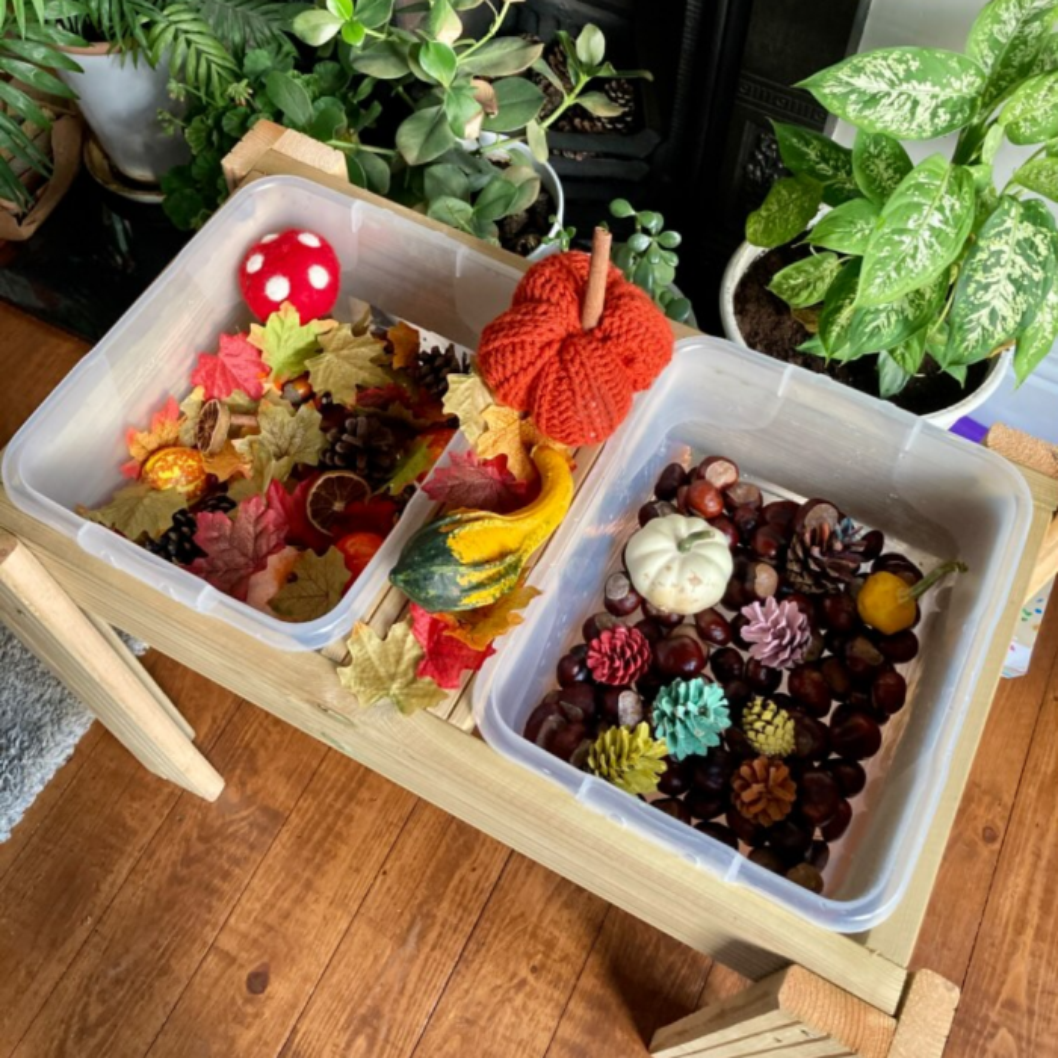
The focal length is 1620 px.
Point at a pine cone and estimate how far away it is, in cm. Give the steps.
Pixel: (825, 549)
Edge pixels: (807, 593), (841, 517)
Size in the image = √((841 - 807)² + (593 - 517)²) = 83 px
Real size ≈ 6.4 cm
Distance = focal length · real size / size in the image = 1620 · 6.4 / 83 = 124.9 cm
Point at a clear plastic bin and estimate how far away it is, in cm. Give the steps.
Pixel: (801, 466)
Edge pixels: (765, 357), (819, 924)
Size in the image = √((819 - 765)² + (924 - 357)²) = 570 px
Real size ≈ 42.0 cm
Distance = focal length · real size / size in the image = 1620 · 42.0 / 570 = 119.4 cm
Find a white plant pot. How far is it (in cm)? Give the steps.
Pixel: (934, 417)
Edge pixels: (720, 284), (986, 399)
Size in the image = √((986 - 720)² + (399 - 284)²) = 290 px
Real size ≈ 25.3 cm
Distance = focal length · real size / size in the image = 1620 · 25.3 / 290 = 141.3 cm
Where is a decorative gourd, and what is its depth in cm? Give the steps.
Pixel: (482, 546)
Edge pixels: (408, 597), (572, 481)
Size in the image = √((572 - 408)² + (597 - 481)²) = 201 px
Real size ≈ 13.3 cm
Distance = focal length · real size / size in the image = 1620 · 13.3 / 201 = 107.2 cm
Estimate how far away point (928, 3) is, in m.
1.341
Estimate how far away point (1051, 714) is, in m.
1.553
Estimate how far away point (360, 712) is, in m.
1.065
